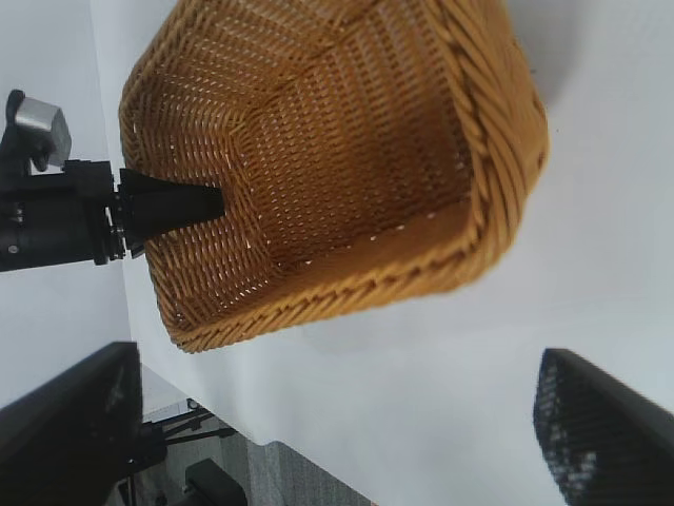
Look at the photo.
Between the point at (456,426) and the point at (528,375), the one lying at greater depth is the point at (456,426).
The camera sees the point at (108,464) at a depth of 10.6 cm.
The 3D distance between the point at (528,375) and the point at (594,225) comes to 9.3 cm.
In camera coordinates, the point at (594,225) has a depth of 26.9 cm.
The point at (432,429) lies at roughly 37.1 cm from the camera.
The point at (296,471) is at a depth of 189.2 cm.
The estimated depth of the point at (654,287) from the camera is 25.2 cm.
